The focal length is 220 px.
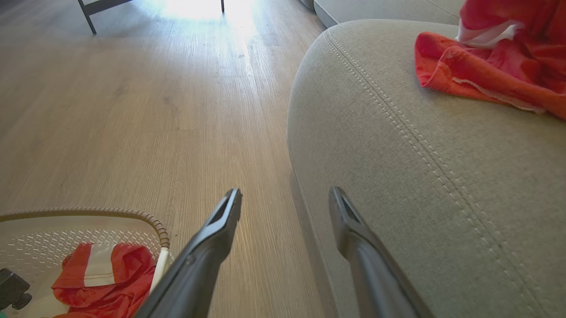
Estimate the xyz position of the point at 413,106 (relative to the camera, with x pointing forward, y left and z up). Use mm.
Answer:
(182, -110, 44)

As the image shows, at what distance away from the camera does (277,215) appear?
1.582ft

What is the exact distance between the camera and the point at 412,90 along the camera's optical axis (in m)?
0.192

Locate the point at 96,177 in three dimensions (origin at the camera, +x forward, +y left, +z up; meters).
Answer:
(0.510, 0.437, -0.044)

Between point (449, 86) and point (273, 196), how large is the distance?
397 millimetres

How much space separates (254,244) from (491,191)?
0.387 meters

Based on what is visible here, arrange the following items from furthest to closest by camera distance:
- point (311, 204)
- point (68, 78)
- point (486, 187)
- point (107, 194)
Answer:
point (68, 78), point (107, 194), point (311, 204), point (486, 187)

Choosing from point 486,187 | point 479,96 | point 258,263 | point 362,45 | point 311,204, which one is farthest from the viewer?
point 258,263

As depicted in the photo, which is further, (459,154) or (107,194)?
(107,194)

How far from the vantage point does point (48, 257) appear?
32.3 cm

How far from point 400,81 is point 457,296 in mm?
172

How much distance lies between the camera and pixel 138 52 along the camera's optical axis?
910 millimetres

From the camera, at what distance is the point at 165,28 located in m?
1.096

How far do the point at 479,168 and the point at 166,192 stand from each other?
53.5 centimetres

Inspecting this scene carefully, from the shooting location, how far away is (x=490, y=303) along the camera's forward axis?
0.113 m

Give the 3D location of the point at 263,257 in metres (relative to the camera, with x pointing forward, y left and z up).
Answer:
(0.422, 0.034, -0.189)

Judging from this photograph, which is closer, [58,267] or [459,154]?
[459,154]

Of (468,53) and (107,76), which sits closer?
(468,53)

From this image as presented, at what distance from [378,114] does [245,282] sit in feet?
1.175

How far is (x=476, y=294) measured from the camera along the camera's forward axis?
0.119 metres

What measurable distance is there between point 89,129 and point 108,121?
0.169 feet

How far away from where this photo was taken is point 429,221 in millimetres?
148

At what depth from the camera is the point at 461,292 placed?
12.6 cm
